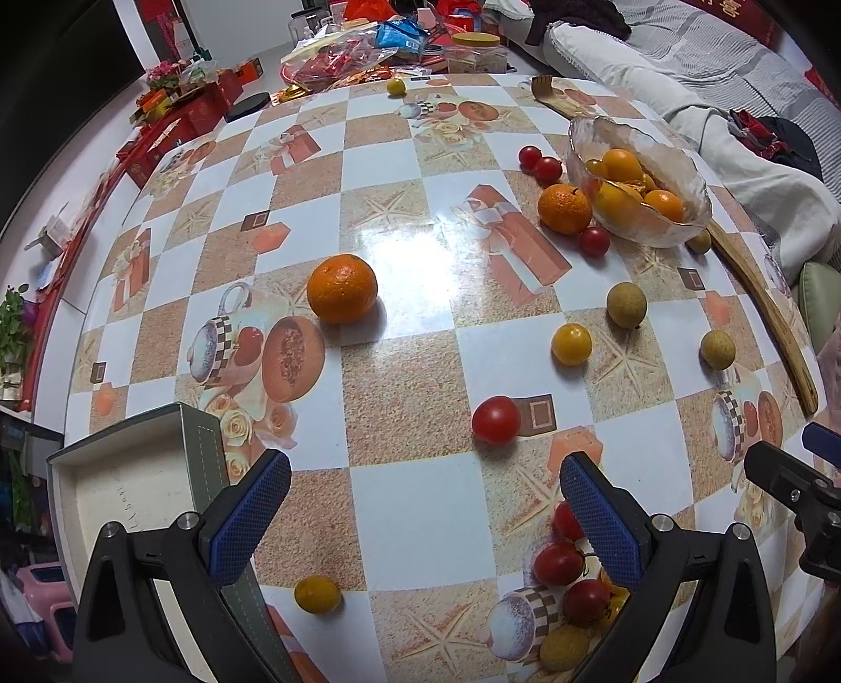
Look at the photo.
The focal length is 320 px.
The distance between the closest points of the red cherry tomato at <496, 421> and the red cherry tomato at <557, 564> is 0.05 metres.
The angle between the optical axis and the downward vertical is 24 deg.
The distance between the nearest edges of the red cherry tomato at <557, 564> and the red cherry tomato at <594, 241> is 0.17 metres.
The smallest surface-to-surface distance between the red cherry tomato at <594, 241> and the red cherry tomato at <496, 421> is 0.12 metres.
